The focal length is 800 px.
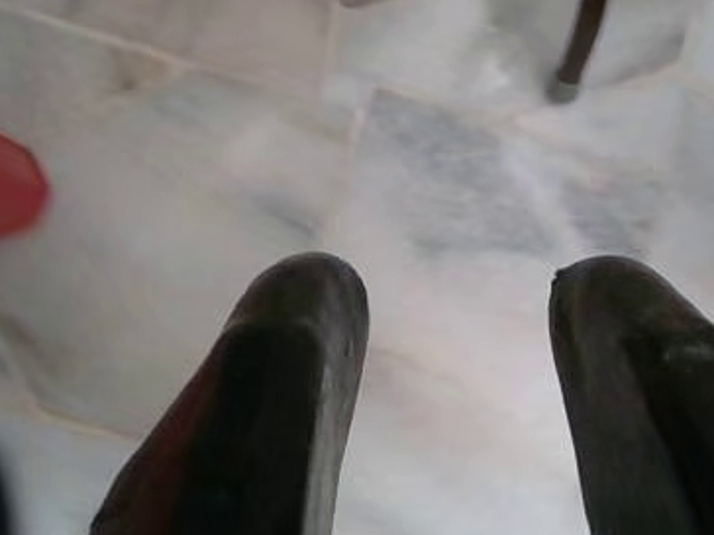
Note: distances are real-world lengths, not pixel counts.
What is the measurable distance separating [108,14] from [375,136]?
247 millimetres

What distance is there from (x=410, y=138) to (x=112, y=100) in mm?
253

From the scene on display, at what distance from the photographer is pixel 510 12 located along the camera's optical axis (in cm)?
68.5

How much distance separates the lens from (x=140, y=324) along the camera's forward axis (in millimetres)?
664

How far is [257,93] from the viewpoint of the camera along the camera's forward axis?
67.3cm

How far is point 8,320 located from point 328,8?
372 millimetres

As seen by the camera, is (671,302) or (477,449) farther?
(477,449)

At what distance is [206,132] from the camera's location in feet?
2.20

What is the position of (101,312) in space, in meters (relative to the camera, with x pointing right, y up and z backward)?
(-0.210, -0.037, -0.663)

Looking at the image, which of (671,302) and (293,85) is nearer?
(671,302)

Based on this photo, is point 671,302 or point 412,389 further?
point 412,389

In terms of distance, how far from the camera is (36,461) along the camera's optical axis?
657 millimetres

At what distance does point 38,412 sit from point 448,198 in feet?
1.25

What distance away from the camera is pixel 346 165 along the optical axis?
674mm

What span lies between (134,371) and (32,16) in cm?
31.0

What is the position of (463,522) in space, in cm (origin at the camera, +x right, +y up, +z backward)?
(9.1, -21.5, -67.1)

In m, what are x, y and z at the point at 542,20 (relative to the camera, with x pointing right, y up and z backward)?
(0.165, 0.220, -0.686)

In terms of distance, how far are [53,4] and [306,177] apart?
258mm

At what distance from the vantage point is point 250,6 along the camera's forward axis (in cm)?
67.6

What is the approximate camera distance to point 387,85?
678mm

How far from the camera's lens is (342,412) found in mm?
85
